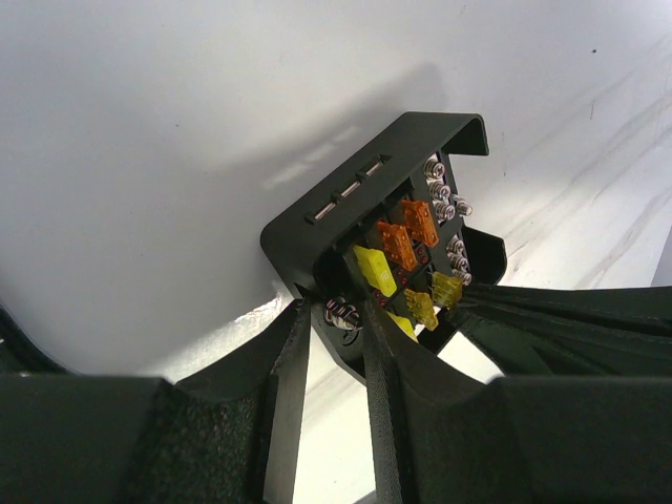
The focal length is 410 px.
Check whether the distance from the camera to point (588, 275) is below 820 mm. (Y/N)
Y
From where this photo was taken, how far away is point (256, 452), in mm? Answer in a sentence.
As far as I can tell, point (256, 452) is 60 mm from the camera.
i need the depth for point (303, 338)
(in mm) Answer in a sentence.
The estimated depth of point (303, 338) from the camera is 125 mm.
